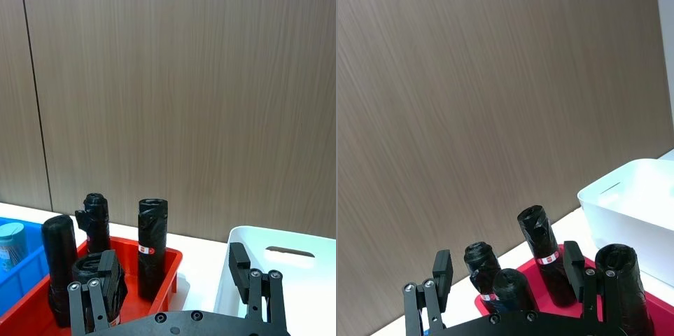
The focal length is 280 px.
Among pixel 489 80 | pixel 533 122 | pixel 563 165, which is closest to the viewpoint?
pixel 489 80

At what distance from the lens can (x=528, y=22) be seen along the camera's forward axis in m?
0.579

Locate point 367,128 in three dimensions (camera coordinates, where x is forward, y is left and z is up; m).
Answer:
(0.462, 0.237, 0.067)

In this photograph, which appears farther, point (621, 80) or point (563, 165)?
point (621, 80)

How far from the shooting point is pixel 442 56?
50.5 cm

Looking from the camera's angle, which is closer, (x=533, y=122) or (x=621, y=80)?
(x=533, y=122)

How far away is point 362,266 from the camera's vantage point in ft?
1.588

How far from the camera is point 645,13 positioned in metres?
0.740

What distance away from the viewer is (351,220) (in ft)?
1.532

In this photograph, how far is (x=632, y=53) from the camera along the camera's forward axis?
0.736 metres

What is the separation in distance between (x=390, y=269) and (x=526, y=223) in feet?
0.948

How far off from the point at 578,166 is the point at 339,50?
0.556 m

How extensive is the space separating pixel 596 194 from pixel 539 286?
210 millimetres

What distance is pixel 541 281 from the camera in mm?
467

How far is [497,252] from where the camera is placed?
61.8 centimetres

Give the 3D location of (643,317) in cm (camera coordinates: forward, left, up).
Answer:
(27.8, -13.6, -14.8)

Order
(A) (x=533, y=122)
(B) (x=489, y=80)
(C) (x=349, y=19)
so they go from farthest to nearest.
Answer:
(A) (x=533, y=122), (B) (x=489, y=80), (C) (x=349, y=19)

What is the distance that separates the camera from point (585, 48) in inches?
25.94

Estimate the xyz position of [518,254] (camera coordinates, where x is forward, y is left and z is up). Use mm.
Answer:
(614, -27, -191)

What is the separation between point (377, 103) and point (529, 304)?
394mm

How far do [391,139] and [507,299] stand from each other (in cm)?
34.2

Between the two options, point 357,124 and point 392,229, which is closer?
point 357,124

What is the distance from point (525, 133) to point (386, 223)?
33.5cm
